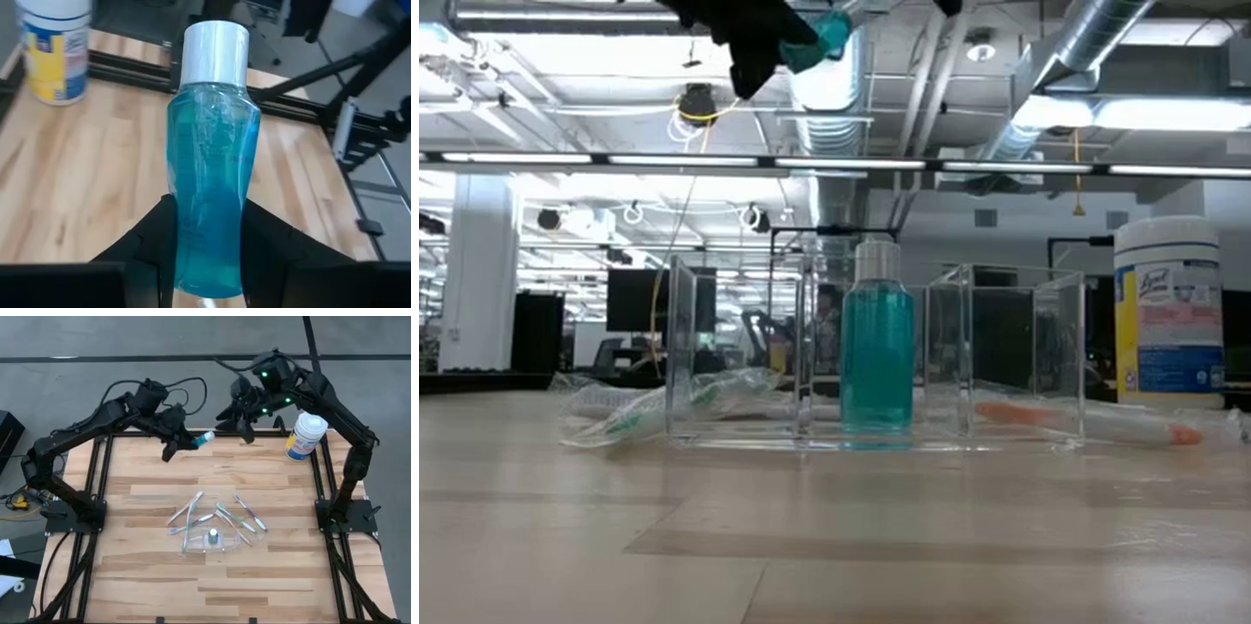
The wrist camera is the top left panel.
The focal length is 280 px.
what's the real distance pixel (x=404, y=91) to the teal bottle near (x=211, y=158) 3.885 m
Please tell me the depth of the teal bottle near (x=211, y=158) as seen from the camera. 0.094 m
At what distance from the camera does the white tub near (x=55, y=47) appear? 0.416 m
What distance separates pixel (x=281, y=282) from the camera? 0.064 m
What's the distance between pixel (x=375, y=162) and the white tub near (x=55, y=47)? 2.423 m
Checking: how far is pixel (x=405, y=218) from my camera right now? 1.981 m
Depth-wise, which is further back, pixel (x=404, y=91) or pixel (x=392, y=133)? pixel (x=404, y=91)
